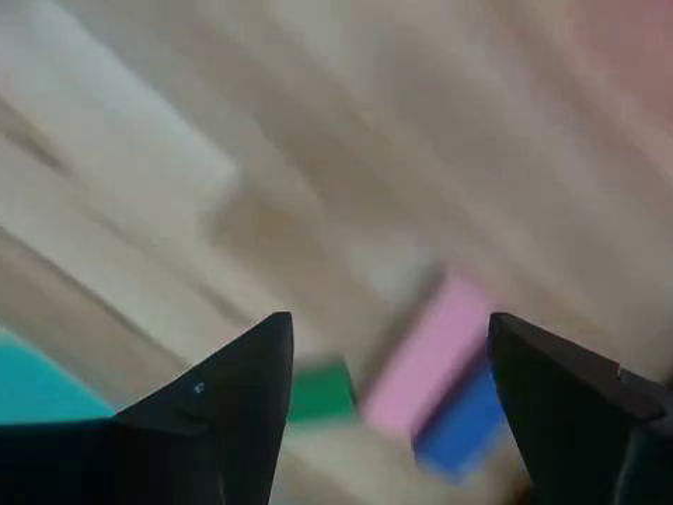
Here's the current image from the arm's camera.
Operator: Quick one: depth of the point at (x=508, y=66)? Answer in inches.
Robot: 6.6 inches
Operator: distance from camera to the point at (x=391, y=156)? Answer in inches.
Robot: 7.1 inches
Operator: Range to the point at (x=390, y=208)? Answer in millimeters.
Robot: 186 millimeters
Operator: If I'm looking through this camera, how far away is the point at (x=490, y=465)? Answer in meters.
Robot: 0.227 meters
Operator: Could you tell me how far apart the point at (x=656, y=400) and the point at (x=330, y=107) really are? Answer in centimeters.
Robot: 14.4 centimeters
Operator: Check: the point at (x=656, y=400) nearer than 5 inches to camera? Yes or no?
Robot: yes
